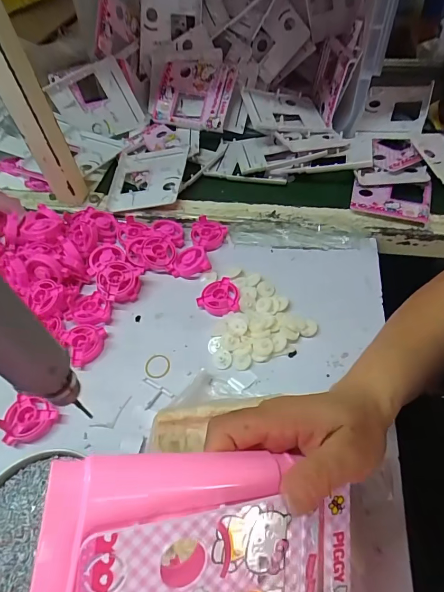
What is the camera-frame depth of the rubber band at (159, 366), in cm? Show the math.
Edge pixels: (144, 366), (170, 366)
Actual size across the view: about 3.0 cm
Size in pixels = 170 - 144 = 26 px
Focal length: about 370 px
Distance = focal length * actual size / size in pixels = 370 * 3.0 / 26 = 42.7 cm
